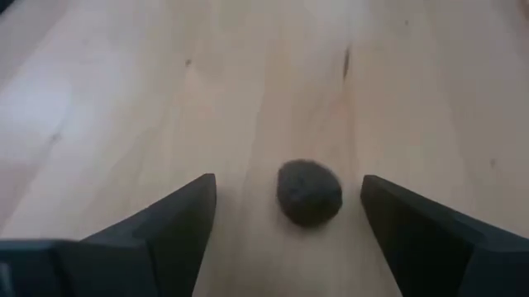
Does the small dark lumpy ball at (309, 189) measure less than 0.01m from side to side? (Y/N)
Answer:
N
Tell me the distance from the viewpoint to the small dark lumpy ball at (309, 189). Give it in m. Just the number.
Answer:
0.092
